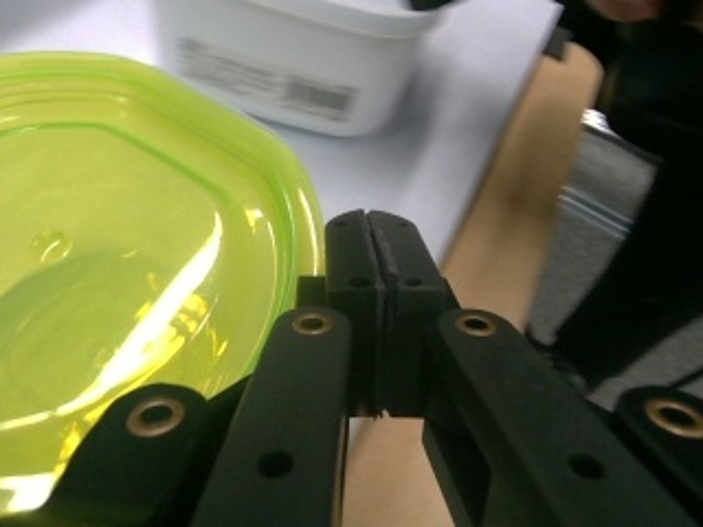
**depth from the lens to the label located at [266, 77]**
7 in.

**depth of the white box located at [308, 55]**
7 in.

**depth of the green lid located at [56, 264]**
6 in.

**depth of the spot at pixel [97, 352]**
5 in.

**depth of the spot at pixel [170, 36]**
7 in.

